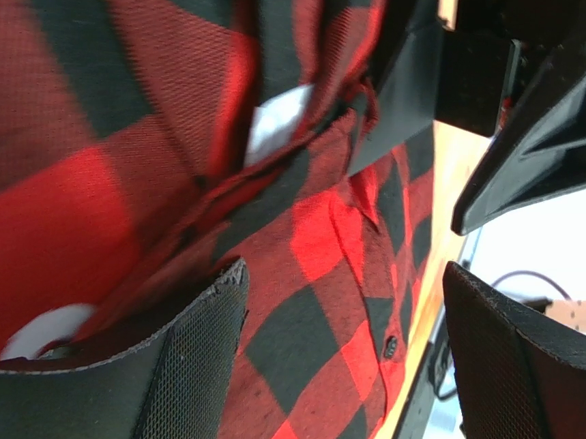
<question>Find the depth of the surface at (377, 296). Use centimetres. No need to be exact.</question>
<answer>Its depth is about 23 cm.</answer>
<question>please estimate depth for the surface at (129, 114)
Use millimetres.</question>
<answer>Around 105 mm.</answer>
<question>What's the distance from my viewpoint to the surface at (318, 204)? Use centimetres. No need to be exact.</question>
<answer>Maybe 18 cm.</answer>
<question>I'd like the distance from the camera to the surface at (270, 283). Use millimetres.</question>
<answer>It's about 163 mm away.</answer>
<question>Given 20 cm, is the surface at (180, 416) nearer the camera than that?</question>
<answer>Yes.</answer>
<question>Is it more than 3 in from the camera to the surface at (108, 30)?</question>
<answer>Yes.</answer>
